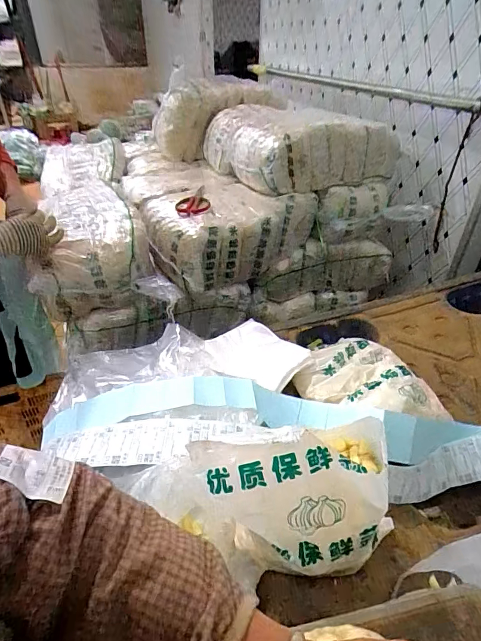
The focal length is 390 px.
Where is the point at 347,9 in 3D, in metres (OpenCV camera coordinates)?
(0.442, -1.290, 1.603)

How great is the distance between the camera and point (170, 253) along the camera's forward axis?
3.483ft

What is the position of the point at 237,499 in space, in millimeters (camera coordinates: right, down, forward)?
(-4, 194, 421)

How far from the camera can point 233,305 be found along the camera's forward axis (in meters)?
1.233

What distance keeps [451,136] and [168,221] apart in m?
1.000

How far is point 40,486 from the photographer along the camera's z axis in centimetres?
26.1

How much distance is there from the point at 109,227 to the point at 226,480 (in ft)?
2.765

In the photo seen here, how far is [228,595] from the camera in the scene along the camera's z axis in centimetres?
25.8

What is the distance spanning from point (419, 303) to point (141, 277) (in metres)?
0.741

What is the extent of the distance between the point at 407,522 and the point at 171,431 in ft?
1.254

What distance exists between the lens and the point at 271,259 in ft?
4.055

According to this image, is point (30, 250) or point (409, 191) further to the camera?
point (409, 191)

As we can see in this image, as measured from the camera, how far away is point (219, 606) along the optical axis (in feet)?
0.829

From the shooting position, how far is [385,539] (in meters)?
0.563

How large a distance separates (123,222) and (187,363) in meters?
0.543

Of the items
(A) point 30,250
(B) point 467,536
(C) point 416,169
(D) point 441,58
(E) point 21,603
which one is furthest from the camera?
(C) point 416,169

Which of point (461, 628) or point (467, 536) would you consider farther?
point (467, 536)

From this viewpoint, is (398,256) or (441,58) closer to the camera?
(441,58)

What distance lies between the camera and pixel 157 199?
118.8 centimetres

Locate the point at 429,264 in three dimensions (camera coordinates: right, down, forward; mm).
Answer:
(724, -216, 1482)

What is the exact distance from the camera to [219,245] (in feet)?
3.454

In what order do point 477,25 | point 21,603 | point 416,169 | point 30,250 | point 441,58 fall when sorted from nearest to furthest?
point 21,603 < point 30,250 < point 477,25 < point 441,58 < point 416,169

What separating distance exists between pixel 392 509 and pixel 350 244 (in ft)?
3.146
